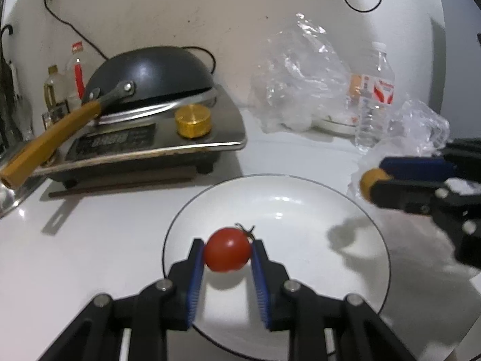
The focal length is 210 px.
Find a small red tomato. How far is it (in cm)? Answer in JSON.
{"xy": [227, 254], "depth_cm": 10.6}
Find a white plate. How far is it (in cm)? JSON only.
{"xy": [358, 209], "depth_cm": 16.8}
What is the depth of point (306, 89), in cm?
31.8
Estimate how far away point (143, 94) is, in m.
0.288
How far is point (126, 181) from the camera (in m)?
0.266
